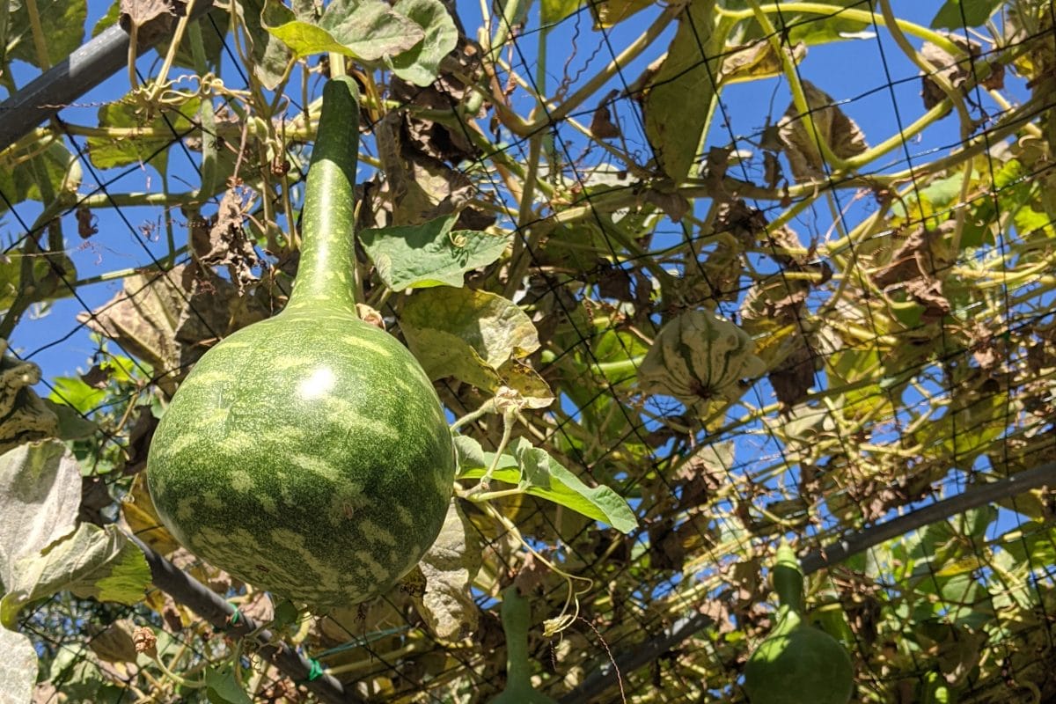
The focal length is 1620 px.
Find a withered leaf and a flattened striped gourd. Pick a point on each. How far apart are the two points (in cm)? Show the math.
Withered leaf: pixel (174, 318), depth ≈ 130.6 cm
Flattened striped gourd: pixel (307, 423), depth ≈ 85.5 cm
Difference in the image plane ≈ 18.0 cm
Depth difference = 130.6 − 85.5 = 45.1 cm
Total distance = √(difference in the image plane² + depth difference²) = √(18.0² + 45.1²) = 48.6 cm
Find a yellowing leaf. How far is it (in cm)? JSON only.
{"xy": [451, 578], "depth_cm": 117.3}
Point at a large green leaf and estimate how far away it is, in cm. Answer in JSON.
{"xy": [546, 481], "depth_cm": 96.4}
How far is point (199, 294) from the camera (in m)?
1.21
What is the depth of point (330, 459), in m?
0.85
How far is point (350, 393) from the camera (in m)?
0.87
